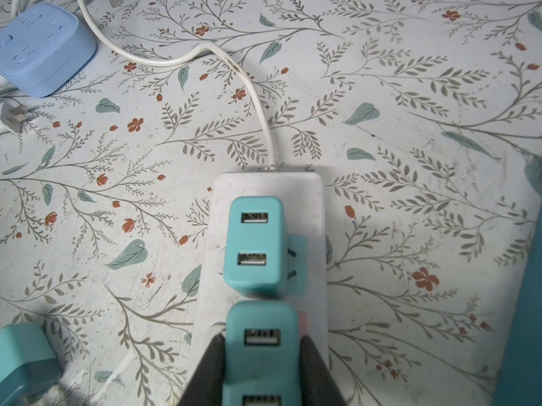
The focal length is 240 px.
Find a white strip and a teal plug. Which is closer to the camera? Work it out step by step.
White strip: at (312, 202), depth: about 15.9 cm
Teal plug: at (261, 318), depth: about 8.4 cm
Depths: 8.4 < 15.9
Closer to the camera: teal plug
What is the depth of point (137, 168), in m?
0.225
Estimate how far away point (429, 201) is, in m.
0.180
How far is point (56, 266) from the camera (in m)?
0.201
